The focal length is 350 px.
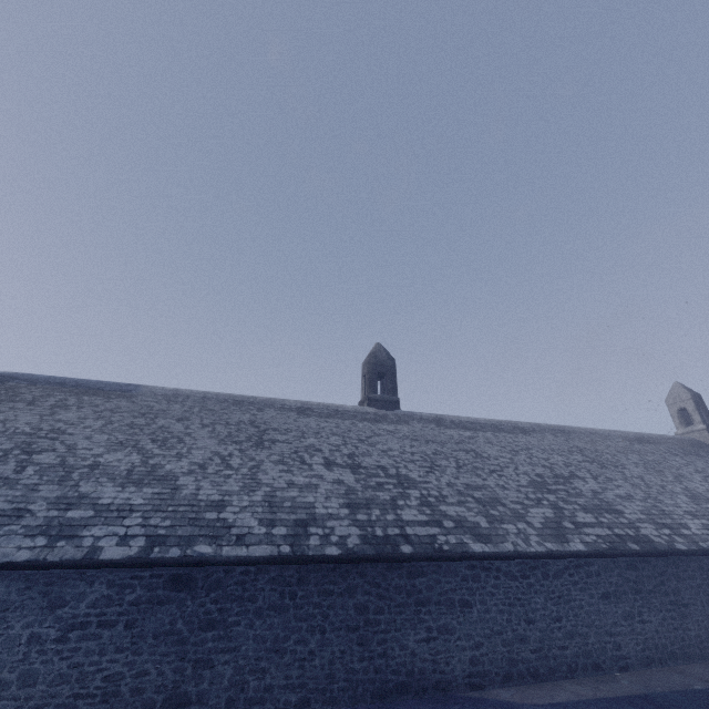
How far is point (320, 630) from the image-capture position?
8148 mm

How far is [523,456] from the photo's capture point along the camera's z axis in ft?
53.7

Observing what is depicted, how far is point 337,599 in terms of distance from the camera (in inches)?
335

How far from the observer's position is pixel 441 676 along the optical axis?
27.7 ft

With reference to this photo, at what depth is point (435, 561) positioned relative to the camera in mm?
9406

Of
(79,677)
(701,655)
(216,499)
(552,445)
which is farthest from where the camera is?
(552,445)

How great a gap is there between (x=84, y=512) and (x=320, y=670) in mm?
6605

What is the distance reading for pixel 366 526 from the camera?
9906mm

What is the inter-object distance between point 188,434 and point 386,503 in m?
7.23

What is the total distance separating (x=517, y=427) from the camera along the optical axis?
19859 mm

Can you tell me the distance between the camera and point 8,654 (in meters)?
6.64

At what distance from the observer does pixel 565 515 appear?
484 inches

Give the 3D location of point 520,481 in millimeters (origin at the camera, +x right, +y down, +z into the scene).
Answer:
(6588, 5046, 14102)

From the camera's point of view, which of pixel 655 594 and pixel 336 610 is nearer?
pixel 336 610

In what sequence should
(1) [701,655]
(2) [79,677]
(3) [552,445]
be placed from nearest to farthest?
(2) [79,677], (1) [701,655], (3) [552,445]

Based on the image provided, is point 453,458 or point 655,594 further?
point 453,458

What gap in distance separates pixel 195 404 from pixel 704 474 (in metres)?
25.1

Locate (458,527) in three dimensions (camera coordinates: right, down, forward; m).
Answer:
(3.10, 5.19, 10.62)

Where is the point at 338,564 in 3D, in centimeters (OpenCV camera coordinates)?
(-40, 525, 887)

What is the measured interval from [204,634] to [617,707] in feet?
29.8

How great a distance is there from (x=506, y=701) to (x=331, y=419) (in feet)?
35.0

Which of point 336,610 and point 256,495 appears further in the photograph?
point 256,495

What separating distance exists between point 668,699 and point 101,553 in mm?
13090
